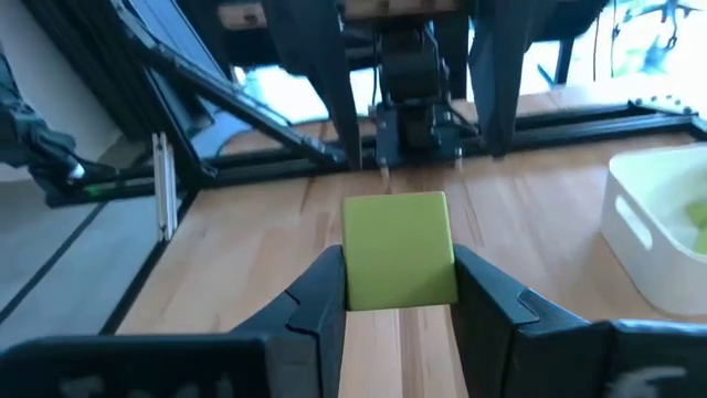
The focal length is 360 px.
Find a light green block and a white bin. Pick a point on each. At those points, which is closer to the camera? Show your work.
Light green block: pixel (399, 252), depth ≈ 9.6 cm
White bin: pixel (656, 181), depth ≈ 35.8 cm
Depths: 9.6 < 35.8
Closer to the camera: light green block
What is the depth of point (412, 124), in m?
0.503
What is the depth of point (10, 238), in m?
2.125
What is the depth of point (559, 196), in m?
0.442
